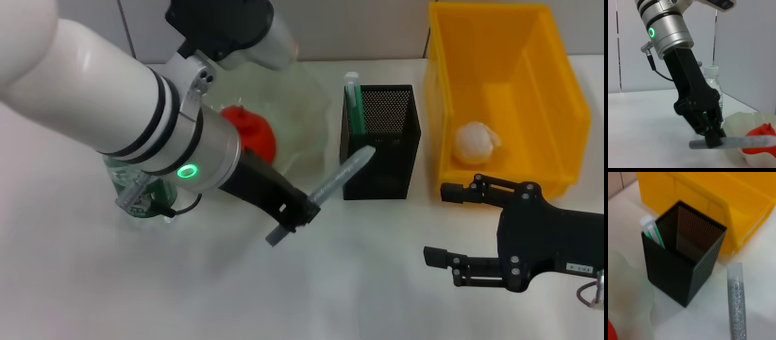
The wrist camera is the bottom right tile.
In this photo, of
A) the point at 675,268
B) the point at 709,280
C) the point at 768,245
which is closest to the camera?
the point at 675,268

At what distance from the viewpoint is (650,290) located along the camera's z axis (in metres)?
0.259

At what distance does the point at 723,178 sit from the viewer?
39.8 cm

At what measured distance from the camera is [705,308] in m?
0.308

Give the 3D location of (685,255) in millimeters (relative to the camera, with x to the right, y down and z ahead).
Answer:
(-11, -1, 345)

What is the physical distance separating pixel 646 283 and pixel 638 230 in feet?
0.479

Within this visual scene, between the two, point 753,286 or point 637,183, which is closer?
point 753,286

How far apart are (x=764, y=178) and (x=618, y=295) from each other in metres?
0.290

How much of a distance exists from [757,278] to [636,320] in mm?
200

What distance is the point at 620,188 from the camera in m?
0.428

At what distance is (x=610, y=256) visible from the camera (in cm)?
28.1

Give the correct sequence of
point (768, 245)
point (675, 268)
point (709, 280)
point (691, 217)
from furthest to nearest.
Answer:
point (768, 245), point (709, 280), point (691, 217), point (675, 268)

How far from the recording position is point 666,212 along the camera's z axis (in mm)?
256

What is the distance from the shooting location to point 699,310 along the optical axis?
305 mm

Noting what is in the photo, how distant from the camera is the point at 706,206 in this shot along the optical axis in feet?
0.977

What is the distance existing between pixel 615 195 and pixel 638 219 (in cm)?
7.8

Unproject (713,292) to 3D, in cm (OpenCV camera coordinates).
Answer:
(3.3, 5.6, 32.5)

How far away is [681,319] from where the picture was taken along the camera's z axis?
29.5 cm

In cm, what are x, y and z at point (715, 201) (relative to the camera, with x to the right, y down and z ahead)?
(3.1, -7.0, 27.5)

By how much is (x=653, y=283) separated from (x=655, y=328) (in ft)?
0.209

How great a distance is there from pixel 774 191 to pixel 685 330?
10.43 inches

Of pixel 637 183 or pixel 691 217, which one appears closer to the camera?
pixel 691 217
